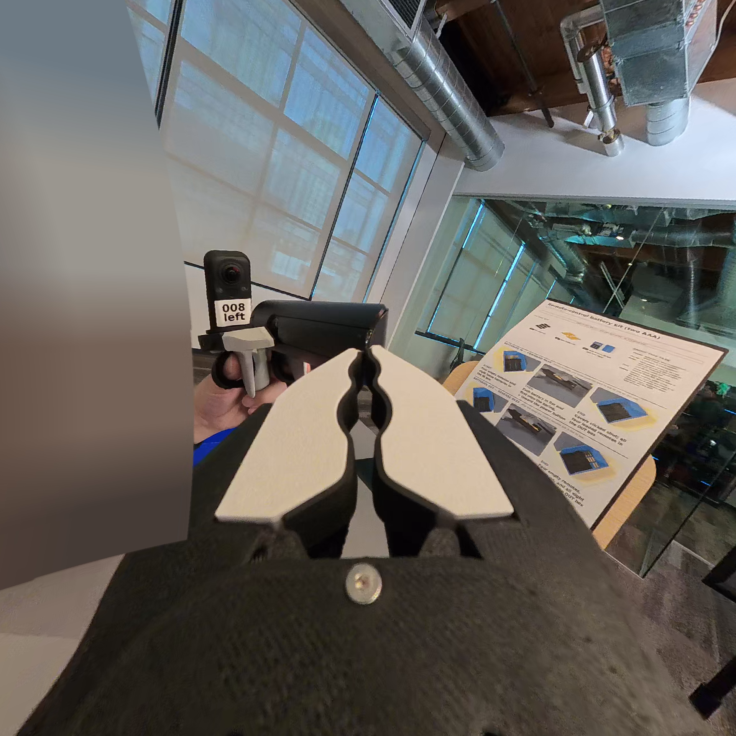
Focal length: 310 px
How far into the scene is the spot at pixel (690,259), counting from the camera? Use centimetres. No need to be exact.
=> 361 cm
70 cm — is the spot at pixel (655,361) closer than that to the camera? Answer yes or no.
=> Yes
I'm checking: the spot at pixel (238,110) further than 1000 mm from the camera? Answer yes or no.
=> Yes
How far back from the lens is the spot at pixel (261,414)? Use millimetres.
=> 91 mm
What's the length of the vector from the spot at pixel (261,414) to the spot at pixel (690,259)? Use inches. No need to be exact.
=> 210 in
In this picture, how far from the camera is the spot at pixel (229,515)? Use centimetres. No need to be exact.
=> 6 cm
